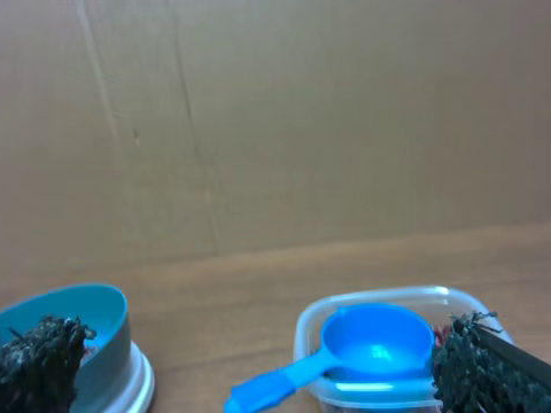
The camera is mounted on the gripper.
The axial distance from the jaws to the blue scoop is 180 mm.
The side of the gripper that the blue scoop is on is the right.
